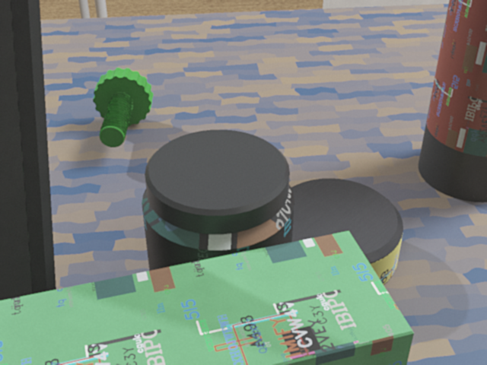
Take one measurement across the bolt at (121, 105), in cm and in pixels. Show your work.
Physical size ≈ 4.7 cm
Edges: (97, 110), (151, 101)
Apparent size = sqrt((151 - 97)^2 + (110 - 101)^2) = 55 px
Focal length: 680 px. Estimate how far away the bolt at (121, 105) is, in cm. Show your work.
Distance from the camera = focal length * physical size / apparent size = 680 * 4.7 / 55 = 58.1 cm
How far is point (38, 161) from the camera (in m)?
0.322
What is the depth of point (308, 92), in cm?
61.9
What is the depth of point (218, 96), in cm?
61.3
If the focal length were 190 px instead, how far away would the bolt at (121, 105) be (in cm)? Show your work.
Distance from the camera = focal length * physical size / apparent size = 190 * 4.7 / 55 = 16.2 cm
